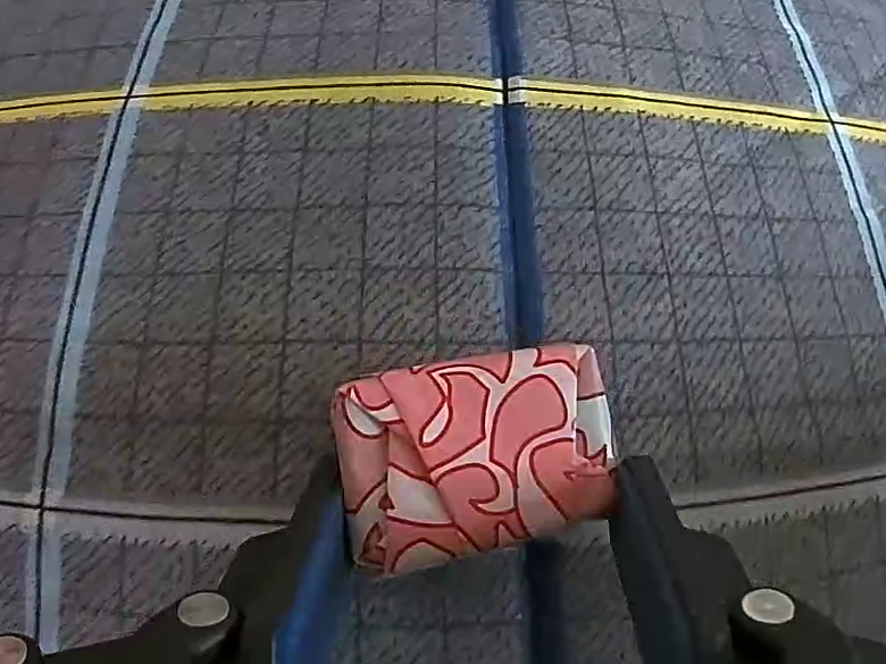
depth of the pink patterned candy at (x=474, y=455) (mm): 107
max dimension of the pink patterned candy at (x=474, y=455) (mm): 44
grip width for the pink patterned candy at (x=474, y=455) (mm): 31
